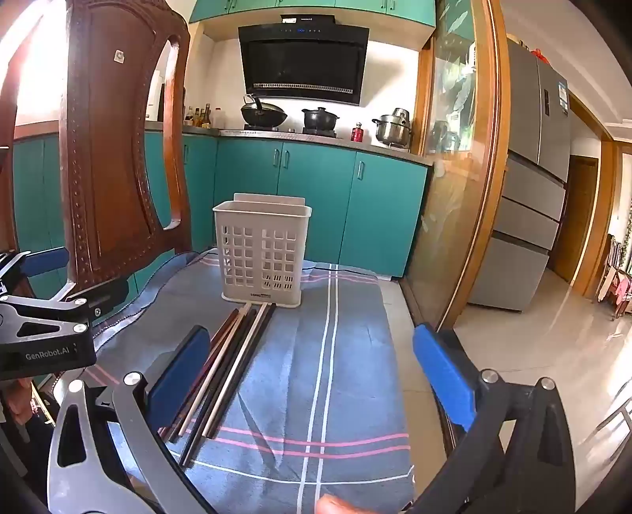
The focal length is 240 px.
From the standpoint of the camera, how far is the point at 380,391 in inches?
9.12

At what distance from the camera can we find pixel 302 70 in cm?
135.2

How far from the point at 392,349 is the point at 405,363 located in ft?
2.275

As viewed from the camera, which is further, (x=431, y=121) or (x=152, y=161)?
(x=431, y=121)

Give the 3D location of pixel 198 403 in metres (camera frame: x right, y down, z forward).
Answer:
(-0.117, 0.151, 0.198)

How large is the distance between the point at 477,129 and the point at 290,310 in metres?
0.945

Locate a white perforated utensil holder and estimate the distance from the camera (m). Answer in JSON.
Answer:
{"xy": [262, 255], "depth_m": 0.355}

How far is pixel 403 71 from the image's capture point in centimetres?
139.7

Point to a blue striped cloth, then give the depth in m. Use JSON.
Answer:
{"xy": [339, 356], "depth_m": 0.291}

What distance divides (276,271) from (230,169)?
1203 millimetres

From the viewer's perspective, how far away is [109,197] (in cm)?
24.7

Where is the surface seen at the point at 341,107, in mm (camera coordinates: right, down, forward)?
(216, -1111, 1559)

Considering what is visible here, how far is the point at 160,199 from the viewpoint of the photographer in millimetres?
930

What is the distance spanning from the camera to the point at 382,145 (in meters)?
1.605

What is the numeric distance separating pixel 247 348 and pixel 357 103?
1.787 m

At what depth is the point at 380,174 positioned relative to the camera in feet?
4.108

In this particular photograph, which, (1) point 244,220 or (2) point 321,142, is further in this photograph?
(2) point 321,142

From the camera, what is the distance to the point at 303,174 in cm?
131.2

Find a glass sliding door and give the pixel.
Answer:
[454,178]

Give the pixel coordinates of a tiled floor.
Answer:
[533,336]

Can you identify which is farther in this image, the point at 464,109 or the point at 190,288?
the point at 464,109
